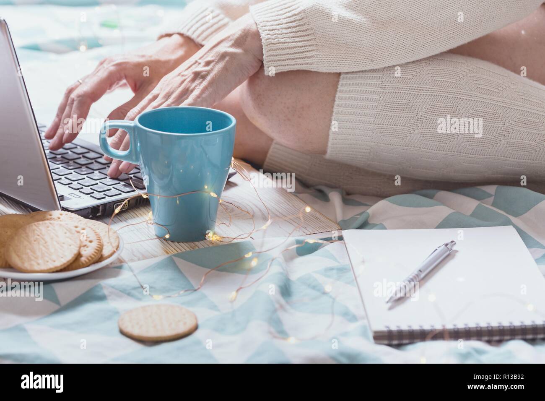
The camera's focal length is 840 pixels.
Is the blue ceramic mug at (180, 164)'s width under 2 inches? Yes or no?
No.
